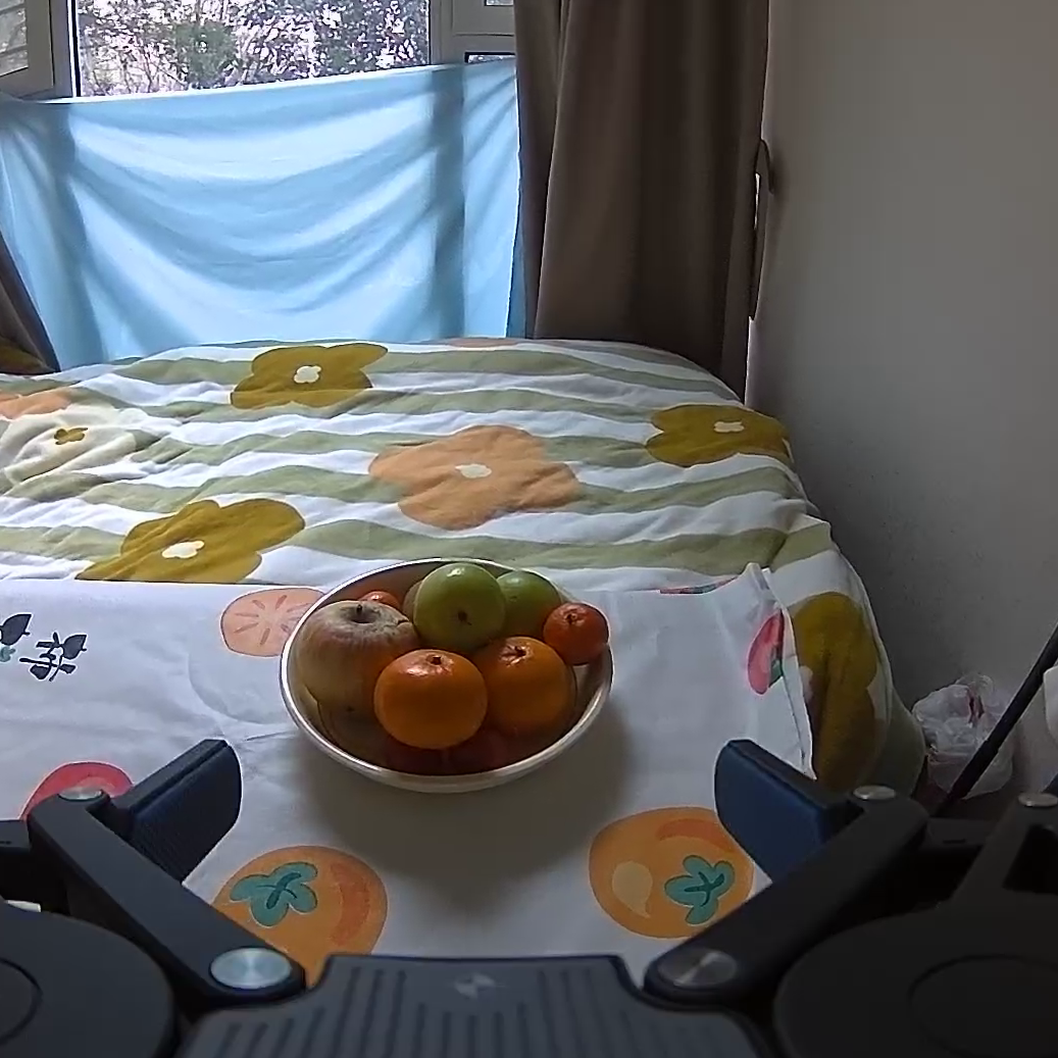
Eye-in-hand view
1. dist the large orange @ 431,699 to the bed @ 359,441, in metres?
0.827 metres.
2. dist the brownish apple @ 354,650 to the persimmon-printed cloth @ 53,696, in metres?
0.237 metres.
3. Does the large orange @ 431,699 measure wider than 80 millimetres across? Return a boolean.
False
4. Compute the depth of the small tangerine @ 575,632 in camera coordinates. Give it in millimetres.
447 millimetres.
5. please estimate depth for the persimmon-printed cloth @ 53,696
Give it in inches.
18.5 inches.
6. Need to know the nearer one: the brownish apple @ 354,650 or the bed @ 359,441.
The brownish apple.
